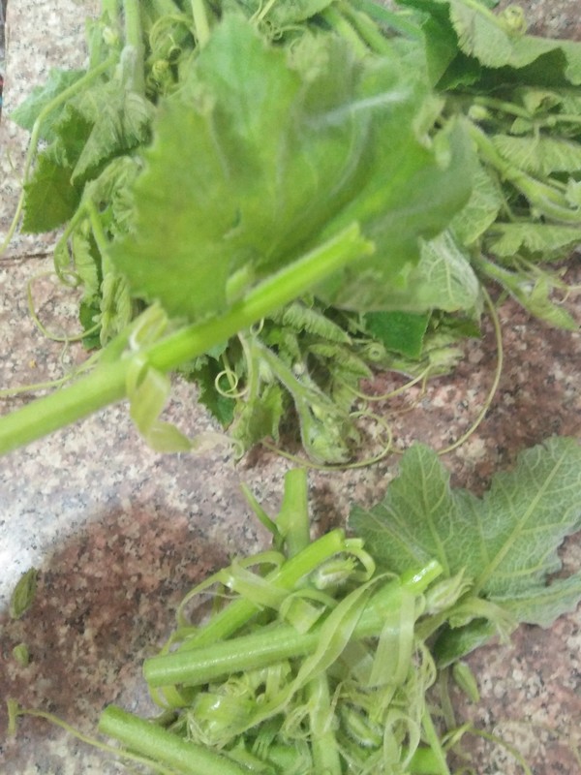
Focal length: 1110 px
Straight-line distance, the green stem located at (274, 640) to the large green leaf located at (287, 173)? In mm, please.
Roughly 207 millimetres.

depth of the spot at pixel (553, 149)
In mm, please.
489 millimetres or so.

Estimate the true distance between the spot at pixel (349, 156) and the spot at pixel (185, 407). In mm, please.
I get 214 millimetres.

What's the depth to the large green leaf located at (287, 173)? In mm, please.
Close to 351 millimetres.

Check which of the green stem located at (274, 640) and the spot at pixel (349, 156) is farther from the camera.
The green stem located at (274, 640) is deeper.

Say the depth of the spot at pixel (185, 407). In mm, please.
About 545 millimetres.

What's the depth to the spot at pixel (264, 15)? In mm, please.
Estimated at 531 millimetres.

The spot at pixel (553, 149) to the spot at pixel (264, 15), how far? In mm, please.
Straight line: 153 millimetres.

